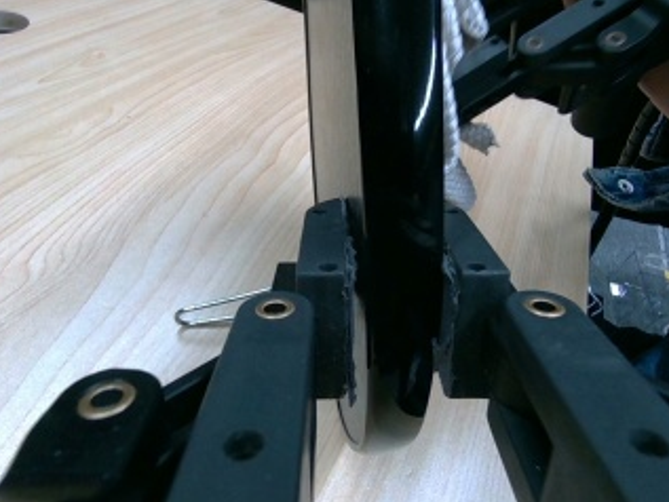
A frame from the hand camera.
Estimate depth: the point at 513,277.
Roughly 0.284 metres from the viewpoint.
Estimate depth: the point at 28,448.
Roughly 0.054 metres from the viewpoint.
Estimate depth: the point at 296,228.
Roughly 0.284 metres from the viewpoint.
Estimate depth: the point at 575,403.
Roughly 0.056 metres from the viewpoint.
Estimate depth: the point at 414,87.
Roughly 0.076 metres from the viewpoint.
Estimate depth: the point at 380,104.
Roughly 0.077 metres from the viewpoint.
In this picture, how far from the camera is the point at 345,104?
Close to 0.093 metres.
